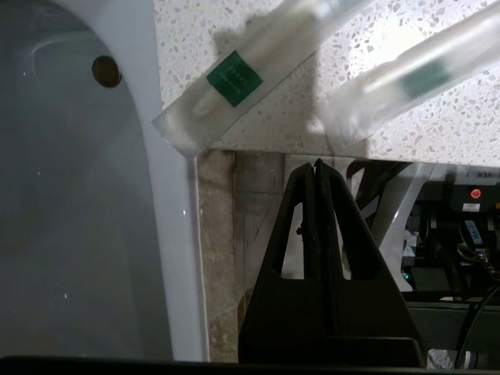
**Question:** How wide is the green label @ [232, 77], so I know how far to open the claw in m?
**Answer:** around 0.027 meters

